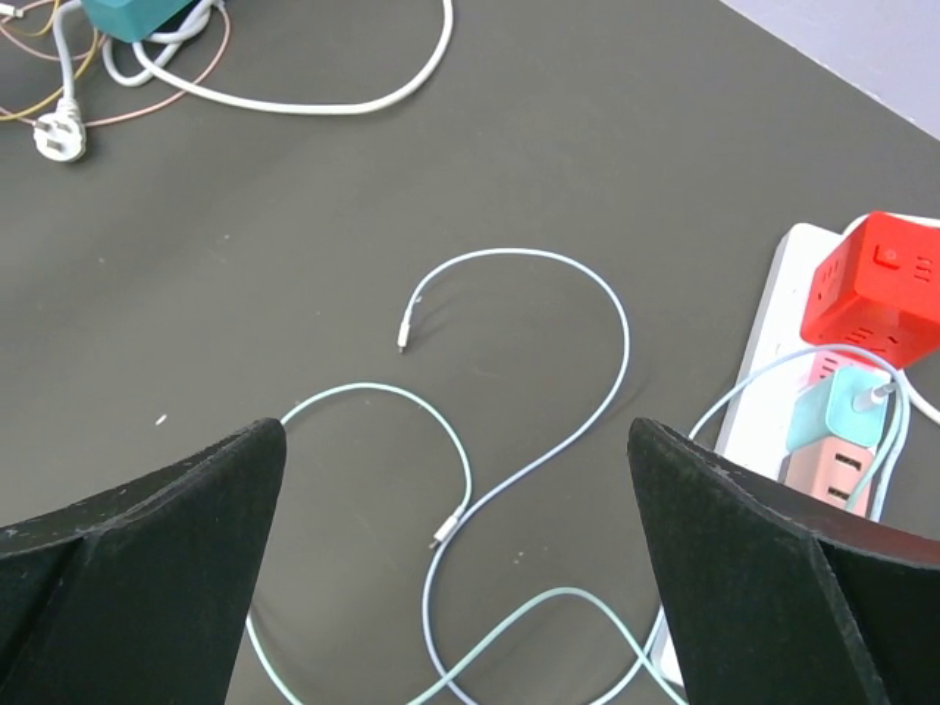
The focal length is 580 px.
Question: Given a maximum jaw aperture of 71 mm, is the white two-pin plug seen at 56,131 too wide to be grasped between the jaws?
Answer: Nope.

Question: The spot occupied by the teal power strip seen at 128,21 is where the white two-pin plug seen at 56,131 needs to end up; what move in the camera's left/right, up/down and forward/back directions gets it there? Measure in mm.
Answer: Right by 37 mm, up by 103 mm, forward by 31 mm.

